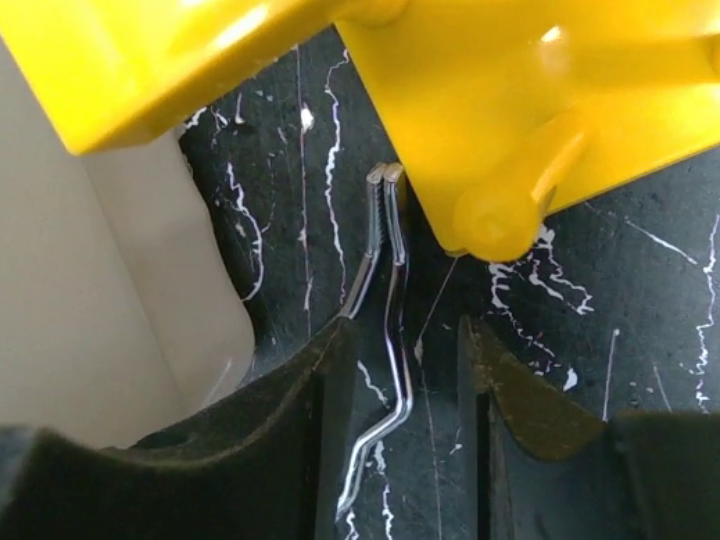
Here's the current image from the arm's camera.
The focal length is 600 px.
### How far back from the lens is the spot at pixel (577, 435)? Use inches. Round it.
3 inches.

### How far back from the lens is the spot at pixel (633, 307)? Use inches. Round it.
5 inches.

### How far back from the lens is the spot at pixel (515, 25)? Use inches. Round it.
4 inches.

### How far back from the lens is the spot at pixel (586, 243)? Use inches. Round it.
5 inches.

### How far back from the lens is the spot at pixel (534, 20)? Use inches. Round it.
4 inches.

